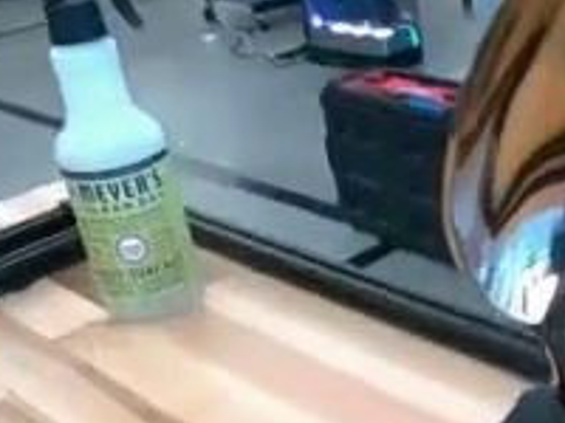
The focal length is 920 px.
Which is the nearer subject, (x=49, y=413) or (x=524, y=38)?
(x=524, y=38)

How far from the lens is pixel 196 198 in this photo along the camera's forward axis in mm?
2769

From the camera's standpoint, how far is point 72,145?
0.63 meters

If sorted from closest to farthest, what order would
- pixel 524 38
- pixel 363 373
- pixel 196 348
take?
pixel 524 38 → pixel 363 373 → pixel 196 348

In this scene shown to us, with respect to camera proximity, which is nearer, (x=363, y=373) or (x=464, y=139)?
(x=464, y=139)

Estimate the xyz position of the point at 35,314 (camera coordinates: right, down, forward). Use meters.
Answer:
(-0.170, 0.075, 0.706)

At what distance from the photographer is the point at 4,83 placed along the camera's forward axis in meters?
4.29

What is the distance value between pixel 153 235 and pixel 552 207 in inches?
21.73

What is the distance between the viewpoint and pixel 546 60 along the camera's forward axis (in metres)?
0.10

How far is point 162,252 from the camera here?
648 millimetres

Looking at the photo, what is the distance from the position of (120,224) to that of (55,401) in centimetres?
11.9

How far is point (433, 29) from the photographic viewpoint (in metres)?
3.97

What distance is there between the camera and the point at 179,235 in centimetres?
65.5

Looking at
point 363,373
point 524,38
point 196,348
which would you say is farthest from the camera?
point 196,348

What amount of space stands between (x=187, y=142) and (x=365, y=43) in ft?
3.02

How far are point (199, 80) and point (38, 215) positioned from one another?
10.276 feet

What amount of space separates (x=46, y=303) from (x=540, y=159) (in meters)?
0.66

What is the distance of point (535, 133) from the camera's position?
3.95 inches

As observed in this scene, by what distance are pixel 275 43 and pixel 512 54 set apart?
4203mm

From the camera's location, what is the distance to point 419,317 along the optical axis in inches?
22.98

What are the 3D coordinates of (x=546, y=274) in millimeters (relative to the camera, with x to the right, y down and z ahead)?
(31, 7, 104)

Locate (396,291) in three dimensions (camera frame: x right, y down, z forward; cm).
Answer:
(7.6, 5.3, 60.7)

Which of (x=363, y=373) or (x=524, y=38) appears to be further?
(x=363, y=373)
